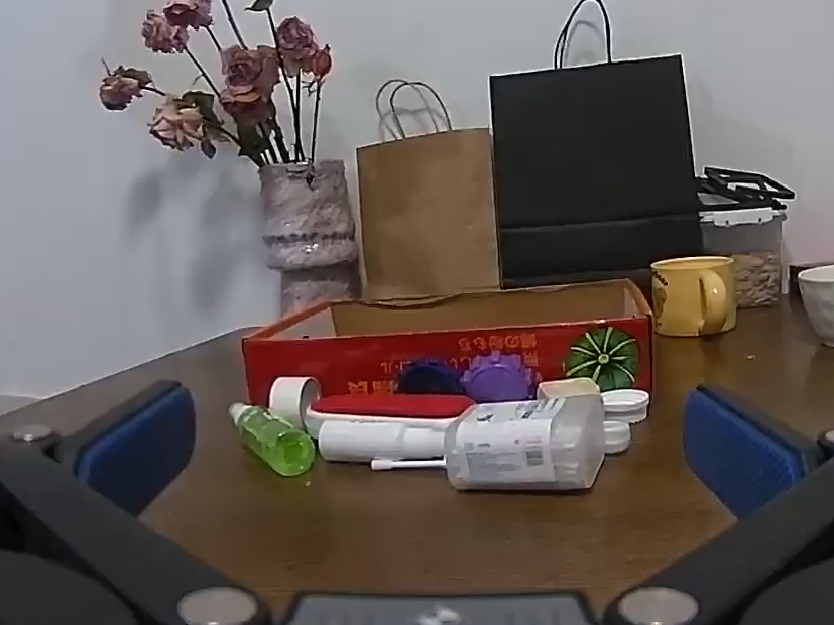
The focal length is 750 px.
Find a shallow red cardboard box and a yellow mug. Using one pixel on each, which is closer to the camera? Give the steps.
Shallow red cardboard box: pixel (347, 346), depth ≈ 57.5 cm
Yellow mug: pixel (694, 291), depth ≈ 76.3 cm
Compare the depths: 57.5 < 76.3
Closer: shallow red cardboard box
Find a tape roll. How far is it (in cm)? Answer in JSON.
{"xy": [290, 396], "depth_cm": 54.4}
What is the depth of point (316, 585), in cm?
31.9
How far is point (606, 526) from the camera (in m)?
0.35
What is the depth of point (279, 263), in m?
1.02
